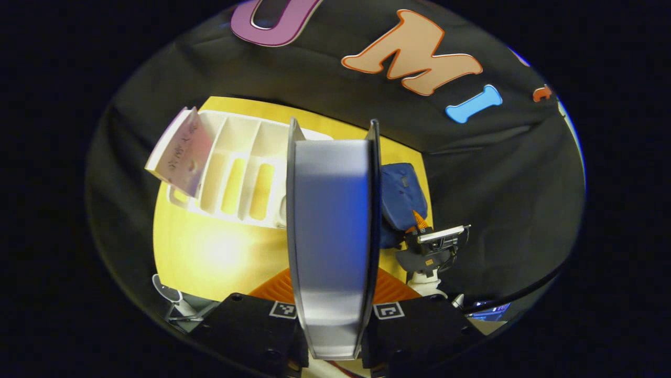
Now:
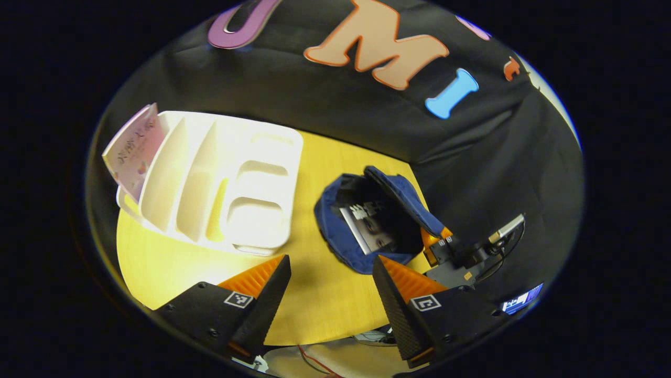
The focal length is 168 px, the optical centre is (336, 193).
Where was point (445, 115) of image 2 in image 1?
[463, 121]
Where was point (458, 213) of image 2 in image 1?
[456, 206]
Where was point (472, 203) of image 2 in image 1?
[469, 200]
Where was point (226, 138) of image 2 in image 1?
[269, 137]
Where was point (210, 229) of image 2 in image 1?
[253, 208]
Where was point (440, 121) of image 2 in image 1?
[457, 124]
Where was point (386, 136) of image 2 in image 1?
[404, 130]
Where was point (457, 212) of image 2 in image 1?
[455, 204]
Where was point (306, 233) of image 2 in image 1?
hidden
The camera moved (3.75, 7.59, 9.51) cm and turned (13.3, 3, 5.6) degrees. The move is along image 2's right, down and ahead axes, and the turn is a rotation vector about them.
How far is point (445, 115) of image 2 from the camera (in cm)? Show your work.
Match in image 1: (463, 121)
Lens distortion: too large to triangulate
Depth by eye ≈ 48.1 cm
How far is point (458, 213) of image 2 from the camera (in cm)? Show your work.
Match in image 1: (456, 206)
Lens distortion: too large to triangulate
Depth by eye ≈ 62.0 cm
